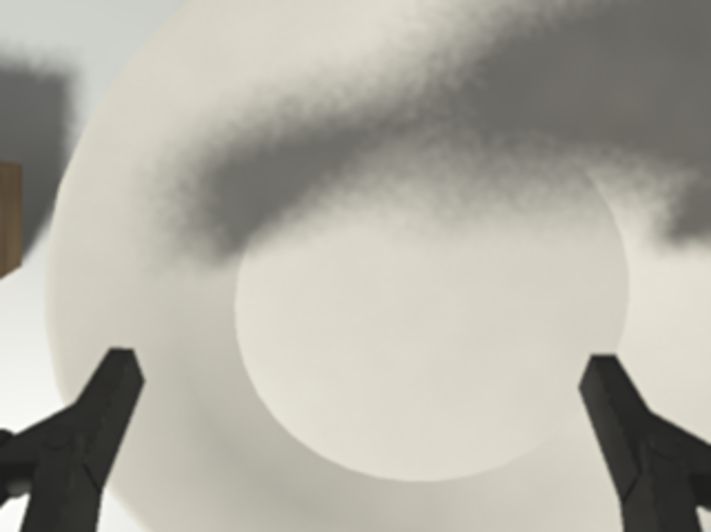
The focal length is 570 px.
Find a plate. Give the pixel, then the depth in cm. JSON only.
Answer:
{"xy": [439, 249], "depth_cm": 15.7}

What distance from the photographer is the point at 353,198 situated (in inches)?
5.95

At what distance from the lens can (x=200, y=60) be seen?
0.12 m

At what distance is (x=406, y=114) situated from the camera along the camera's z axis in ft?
0.47

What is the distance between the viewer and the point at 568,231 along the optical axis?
0.16 metres

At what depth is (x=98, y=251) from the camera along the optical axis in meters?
0.14

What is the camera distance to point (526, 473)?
17.9 cm

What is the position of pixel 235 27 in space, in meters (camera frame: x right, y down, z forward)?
(-0.026, -0.050, 0.121)

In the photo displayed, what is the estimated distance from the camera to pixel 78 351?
141 mm

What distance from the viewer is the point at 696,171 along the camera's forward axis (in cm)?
14.4

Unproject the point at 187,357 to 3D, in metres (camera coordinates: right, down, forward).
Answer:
(-0.047, 0.026, 0.157)
